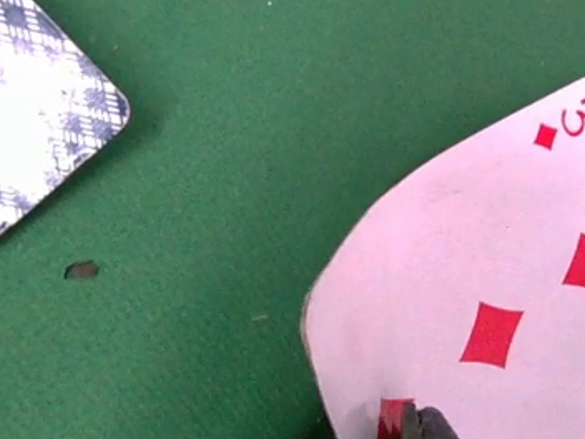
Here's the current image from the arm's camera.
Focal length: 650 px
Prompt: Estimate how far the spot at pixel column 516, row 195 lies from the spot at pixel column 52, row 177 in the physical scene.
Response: Approx. 2.8 inches

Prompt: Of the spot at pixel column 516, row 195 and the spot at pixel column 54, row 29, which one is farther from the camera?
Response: The spot at pixel column 516, row 195

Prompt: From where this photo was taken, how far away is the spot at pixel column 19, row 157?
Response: Approx. 3.2 inches

